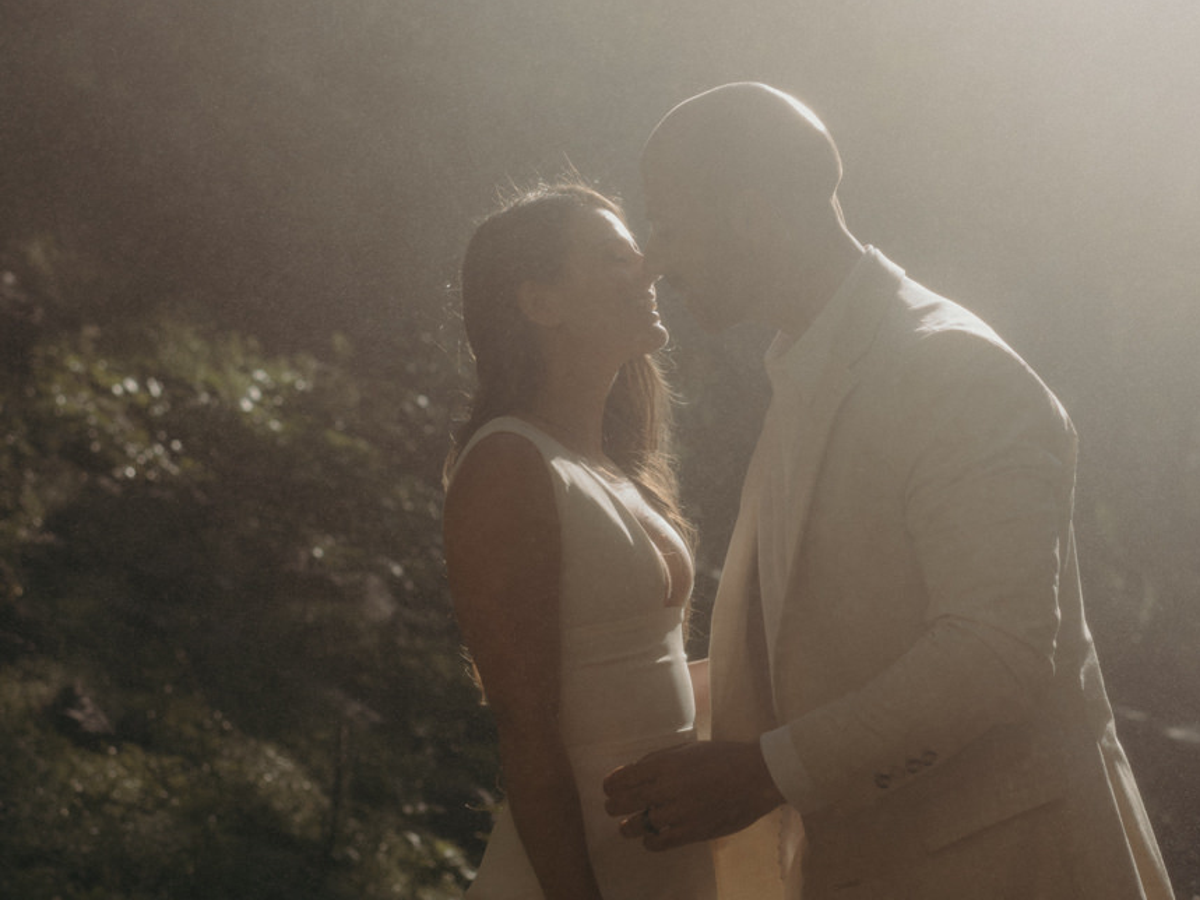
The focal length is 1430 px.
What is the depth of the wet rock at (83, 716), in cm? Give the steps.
Opposite edges: (62, 686), (114, 748)
True span ≈ 34.6 cm
Apparent span = sqrt((114 - 62)^2 + (748 - 686)^2) = 81 px
Depth = focal length * true span / apparent span = 1430 * 34.6 / 81 = 610.8 cm
